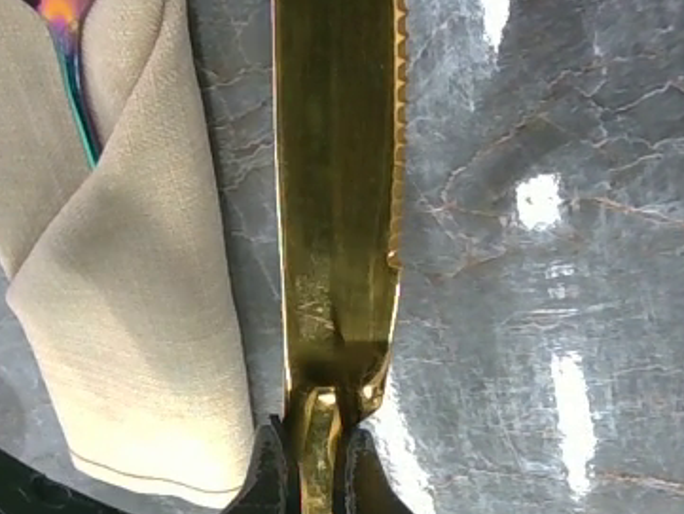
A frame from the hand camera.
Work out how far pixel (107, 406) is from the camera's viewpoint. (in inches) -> Approximately 10.1 inches.
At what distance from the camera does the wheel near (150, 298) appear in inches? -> There isn't a wheel in this view.
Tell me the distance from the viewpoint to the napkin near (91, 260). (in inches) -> Approximately 8.1 inches.
